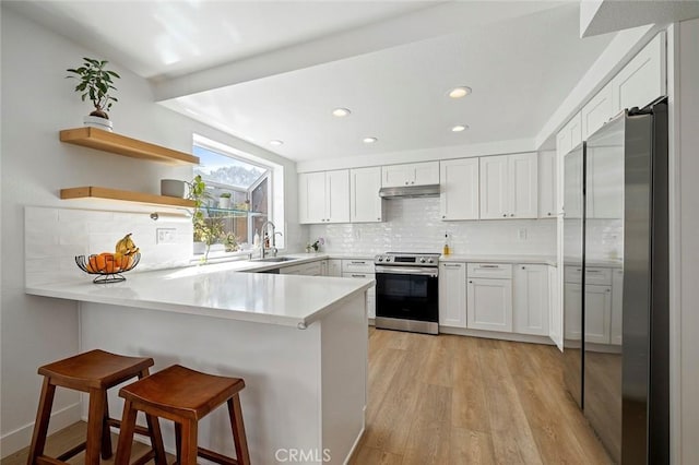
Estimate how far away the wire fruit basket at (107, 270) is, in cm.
180.0
